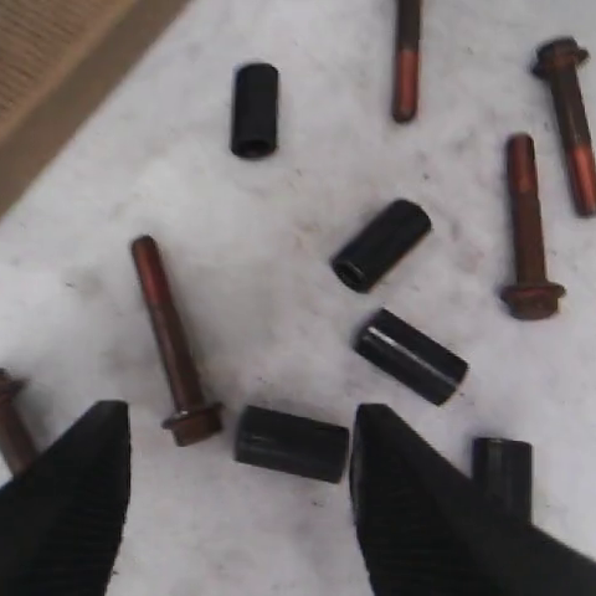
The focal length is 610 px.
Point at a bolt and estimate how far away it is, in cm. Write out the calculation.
Location: (170, 335)
Edges: (164, 267), (196, 442)
Apparent size = √((196 - 164)² + (442 - 267)²) = 178 px
Real size ≈ 6.1 cm
Distance = focal length × real size / apparent size = 610 × 6.1 / 178 = 20.9 cm
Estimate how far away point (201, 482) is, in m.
0.197
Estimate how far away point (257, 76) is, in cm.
22.8
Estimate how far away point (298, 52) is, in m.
0.250
